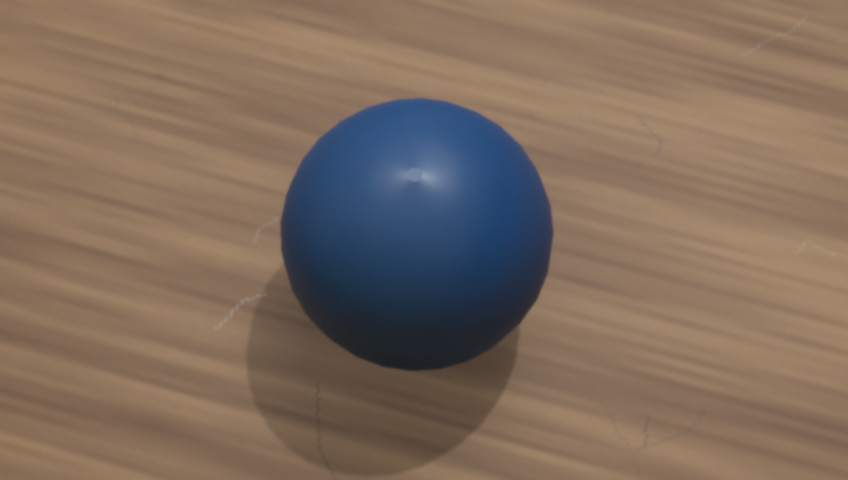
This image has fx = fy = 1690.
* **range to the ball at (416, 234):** 32 centimeters
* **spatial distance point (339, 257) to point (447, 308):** 2 centimeters
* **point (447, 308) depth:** 33 centimeters
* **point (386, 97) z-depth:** 40 centimeters
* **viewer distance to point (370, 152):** 33 centimeters
